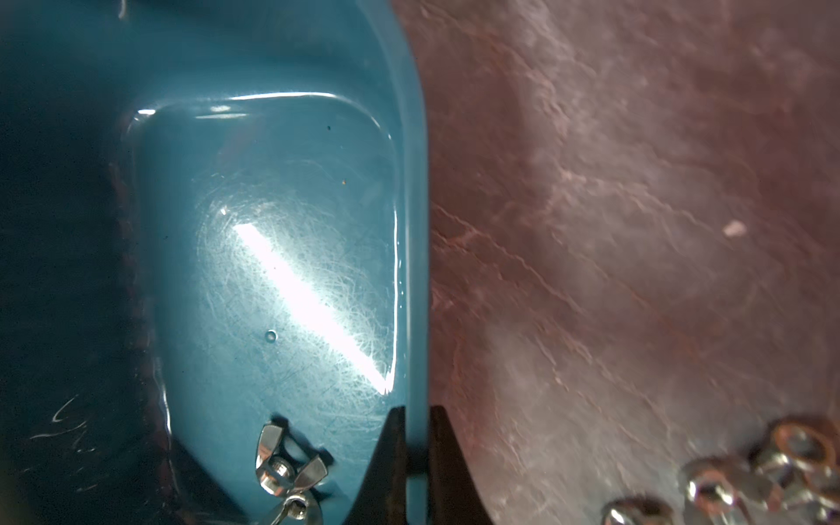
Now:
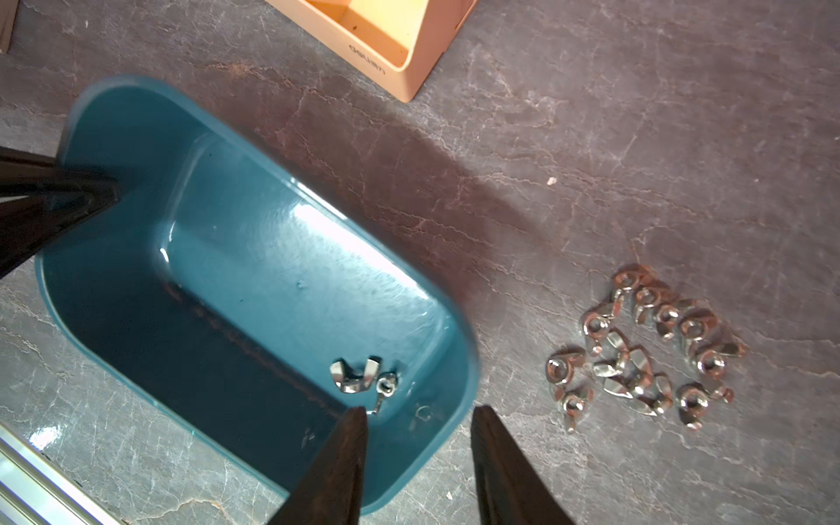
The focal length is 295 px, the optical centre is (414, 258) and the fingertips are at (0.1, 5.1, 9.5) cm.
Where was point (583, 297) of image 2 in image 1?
[704, 437]
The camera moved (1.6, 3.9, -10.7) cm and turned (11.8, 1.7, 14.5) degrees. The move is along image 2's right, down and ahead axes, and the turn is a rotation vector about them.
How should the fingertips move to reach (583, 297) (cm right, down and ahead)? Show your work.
Same point in image 1: (704, 437)
Lens distortion: small
Without the rotation = (704, 437) rotated by (-11.8, -1.7, -14.5) degrees = (770, 432)
Shift in x = 770 − 583 = 187 px
Pixels from centre = 770 − 414 = 356 px
Depth = (focal length × move right − pixels from centre × move ahead) ÷ shift = (295 × 1.6 − 356 × (-10.7)) ÷ 187 = (472 − (-3809.2)) ÷ 187 = 4281.2 ÷ 187 = 22.9 cm
Right of the camera ≈ 13.1 cm
Down from the camera ≈ 2.8 cm
From the fingertips = (right, down, depth) − fingertips = (13.1, 2.8, 22.9) − (0.1, 5.1, 9.5) = (13.0, -2.3, 13.4) cm
Would closing now pinch that exact spot? no
